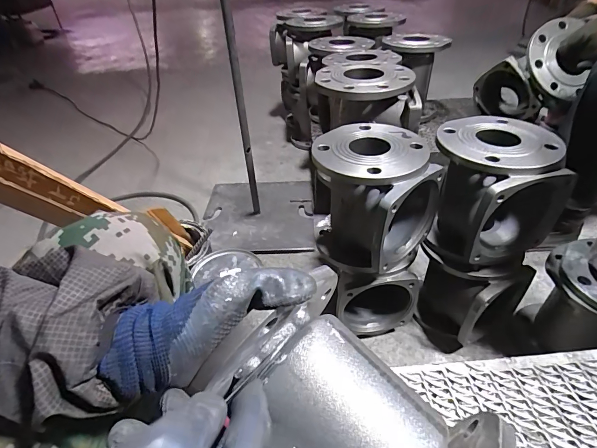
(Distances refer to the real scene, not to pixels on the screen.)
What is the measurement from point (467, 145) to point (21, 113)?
228.3 centimetres

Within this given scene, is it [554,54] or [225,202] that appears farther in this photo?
[225,202]

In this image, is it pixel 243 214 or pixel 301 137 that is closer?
pixel 243 214

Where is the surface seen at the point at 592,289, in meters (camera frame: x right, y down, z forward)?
(0.441, 0.098, 0.513)

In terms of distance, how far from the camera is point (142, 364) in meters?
0.231

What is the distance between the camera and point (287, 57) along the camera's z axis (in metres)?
1.194

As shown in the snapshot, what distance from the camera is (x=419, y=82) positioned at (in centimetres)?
95.5

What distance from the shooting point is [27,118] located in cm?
182.8

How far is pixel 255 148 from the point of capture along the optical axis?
4.454 ft

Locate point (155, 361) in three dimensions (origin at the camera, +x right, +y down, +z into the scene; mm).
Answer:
(-96, 93, 230)

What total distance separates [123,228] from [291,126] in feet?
3.993

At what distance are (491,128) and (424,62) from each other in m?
0.449

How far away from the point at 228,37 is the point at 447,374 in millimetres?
771

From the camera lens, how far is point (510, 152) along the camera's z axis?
1.604 feet

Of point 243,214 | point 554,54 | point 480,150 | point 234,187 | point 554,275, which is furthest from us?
point 234,187

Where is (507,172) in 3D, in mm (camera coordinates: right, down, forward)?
(289, -72, 473)

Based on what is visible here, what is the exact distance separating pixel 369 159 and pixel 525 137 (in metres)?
0.238

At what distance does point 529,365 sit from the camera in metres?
0.452

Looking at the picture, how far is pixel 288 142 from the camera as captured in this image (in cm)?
139.0

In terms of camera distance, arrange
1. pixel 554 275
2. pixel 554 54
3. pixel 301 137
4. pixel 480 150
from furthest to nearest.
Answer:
pixel 301 137 → pixel 554 54 → pixel 554 275 → pixel 480 150

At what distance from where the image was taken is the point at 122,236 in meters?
0.315

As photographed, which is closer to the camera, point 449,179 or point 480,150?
point 480,150

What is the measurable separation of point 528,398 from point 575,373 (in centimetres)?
7.8
